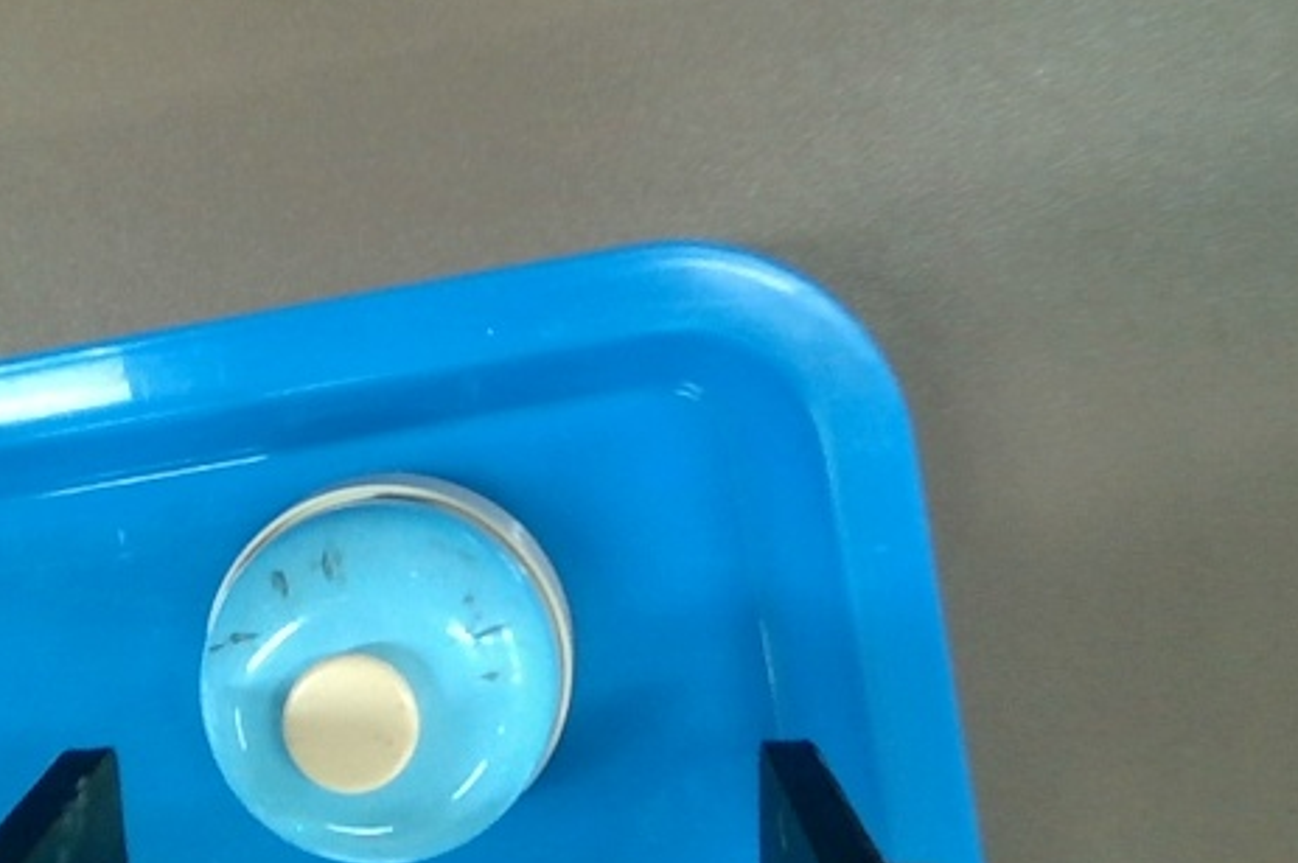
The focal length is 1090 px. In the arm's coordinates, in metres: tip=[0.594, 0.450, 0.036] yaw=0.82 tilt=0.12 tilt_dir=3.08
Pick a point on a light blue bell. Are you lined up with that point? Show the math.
Light blue bell: pixel (388, 662)
Where the gripper would land: (440, 763)
Gap right in the picture ≈ -0.006 m
Gap up in the picture ≈ 0.017 m
Picture right, in the arm's axes = (cos(yaw), sin(yaw)) = (cos(0.82), sin(0.82)) = (0.682, 0.731)
Picture up, in the arm's axes = (-sin(yaw), cos(yaw)) = (-0.731, 0.682)
Move = gap right × picture right + gap up × picture up = -0.006 × (0.682, 0.731) + 0.017 × (-0.731, 0.682) = (-0.017, 0.007) m
Target = tip + move = (0.594, 0.450) + (-0.017, 0.007) = (0.577, 0.457) m
Length of the move = √((-0.017)² + 0.007²) = 0.018 m
Lined up (within 0.02 m)? 0.018 < 0.02, so yes
